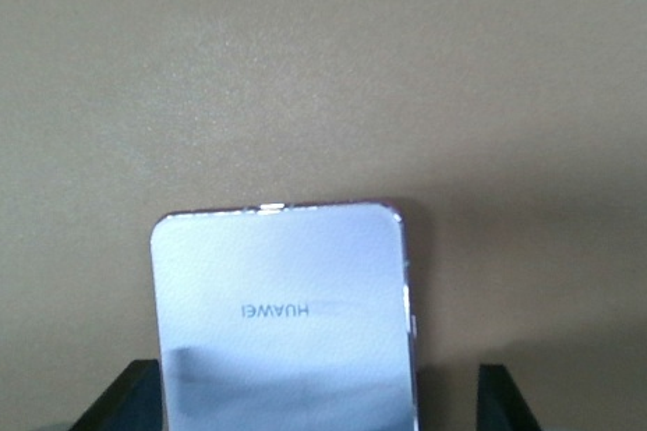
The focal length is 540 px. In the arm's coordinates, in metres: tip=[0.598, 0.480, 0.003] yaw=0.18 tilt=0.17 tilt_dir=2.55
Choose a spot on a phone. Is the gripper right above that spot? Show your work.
Phone: at (282, 318)
Spot straight below the gripper: (324, 377)
Offset right in the picture ~ -0.010 m
Offset up in the picture ~ 0.020 m
Picture right, in the arm's axes = (cos(yaw), sin(yaw)) = (cos(0.18), sin(0.18)) = (0.984, 0.179)
Picture up, in the arm's axes = (-sin(yaw), cos(yaw)) = (-0.179, 0.984)
Move = offset right * picture right + offset up * picture up = -0.010 * (0.984, 0.179) + 0.020 * (-0.179, 0.984) = (-0.013, 0.018) m
New position = tip + move = (0.598, 0.480) + (-0.013, 0.018) = (0.585, 0.498) m
Length of the move = sqrt((-0.013)**2 + 0.018**2) = 0.022 m
Lined up (within 0.02 m)? 0.022 >= 0.02, so no
